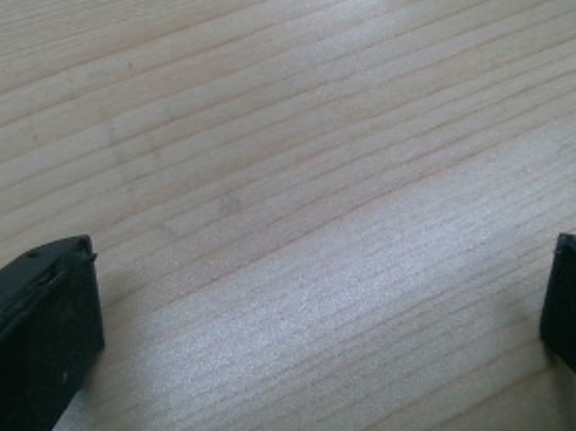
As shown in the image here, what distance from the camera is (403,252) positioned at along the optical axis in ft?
0.347

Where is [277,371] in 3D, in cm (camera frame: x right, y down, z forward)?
(-0.2, 3.2, 9.3)

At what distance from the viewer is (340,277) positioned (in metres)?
0.103

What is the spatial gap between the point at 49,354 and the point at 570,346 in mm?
90

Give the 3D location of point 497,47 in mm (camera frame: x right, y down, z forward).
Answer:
(61, -49, 135)

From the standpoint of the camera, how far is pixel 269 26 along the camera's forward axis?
13.7cm

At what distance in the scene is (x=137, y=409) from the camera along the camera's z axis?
3.53 inches

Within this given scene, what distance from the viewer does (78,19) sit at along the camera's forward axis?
0.449 ft

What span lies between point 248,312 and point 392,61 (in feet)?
0.270

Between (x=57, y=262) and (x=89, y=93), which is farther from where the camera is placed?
(x=89, y=93)

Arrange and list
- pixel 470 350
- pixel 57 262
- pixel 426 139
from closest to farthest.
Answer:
1. pixel 57 262
2. pixel 470 350
3. pixel 426 139

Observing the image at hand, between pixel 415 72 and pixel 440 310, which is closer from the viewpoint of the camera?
pixel 440 310

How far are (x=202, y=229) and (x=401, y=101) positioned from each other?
0.064m

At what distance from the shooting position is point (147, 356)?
0.309 feet

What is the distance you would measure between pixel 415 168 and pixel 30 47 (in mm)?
116

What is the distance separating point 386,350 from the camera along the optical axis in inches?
3.77

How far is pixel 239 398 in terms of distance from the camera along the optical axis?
0.091 m

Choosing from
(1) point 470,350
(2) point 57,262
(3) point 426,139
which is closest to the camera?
(2) point 57,262

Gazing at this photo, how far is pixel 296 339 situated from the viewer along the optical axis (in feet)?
0.316

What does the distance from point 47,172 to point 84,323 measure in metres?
0.054

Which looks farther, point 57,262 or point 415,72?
point 415,72

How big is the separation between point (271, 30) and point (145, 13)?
0.129 ft

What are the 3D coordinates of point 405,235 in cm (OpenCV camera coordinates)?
(2.7, 0.5, 10.8)
